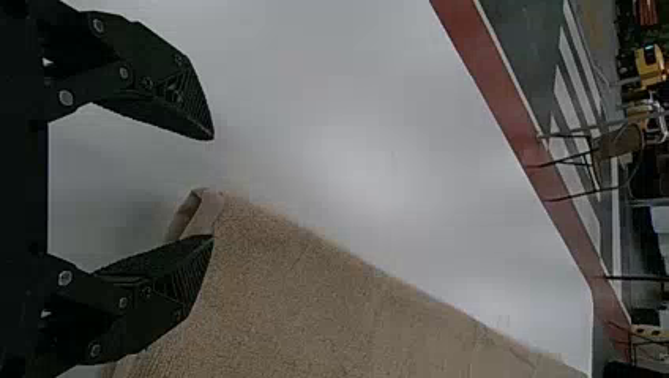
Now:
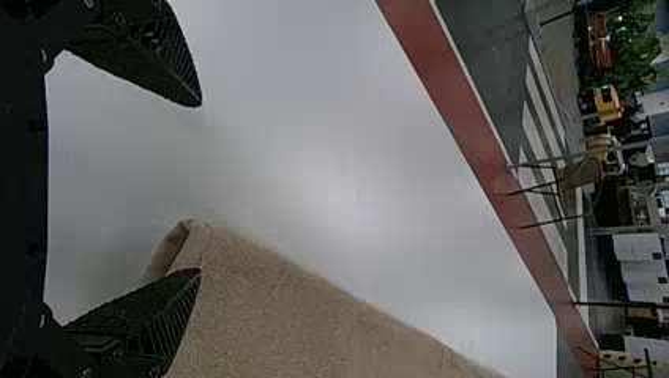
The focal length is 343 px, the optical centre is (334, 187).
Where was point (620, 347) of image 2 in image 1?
[655, 321]
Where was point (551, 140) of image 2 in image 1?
[585, 108]
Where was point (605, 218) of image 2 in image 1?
[642, 189]
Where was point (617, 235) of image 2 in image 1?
[655, 207]
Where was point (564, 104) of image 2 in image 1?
[600, 68]
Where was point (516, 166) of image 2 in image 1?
[547, 136]
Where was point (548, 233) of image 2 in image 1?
[580, 206]
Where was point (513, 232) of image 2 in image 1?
[547, 205]
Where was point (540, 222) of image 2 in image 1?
[572, 195]
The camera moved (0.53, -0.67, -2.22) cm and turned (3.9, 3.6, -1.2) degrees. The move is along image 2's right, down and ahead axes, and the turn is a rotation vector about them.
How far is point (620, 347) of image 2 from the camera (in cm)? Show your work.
Match in image 1: (655, 321)
Lens distortion: small
With the camera's turn undone = (655, 321) rotated by (-3.9, -3.6, 1.2) degrees = (622, 347)
Shift in x = 622 - 620 = 2 px, too small to triangulate
Depth ~ 560.6 cm
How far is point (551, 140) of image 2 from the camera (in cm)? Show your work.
Match in image 1: (585, 108)
Lens distortion: small
With the camera's turn undone = (585, 108) rotated by (-3.9, -3.6, 1.2) degrees = (552, 140)
Shift in x = 552 - 551 = 1 px, too small to triangulate
Depth ~ 550.0 cm
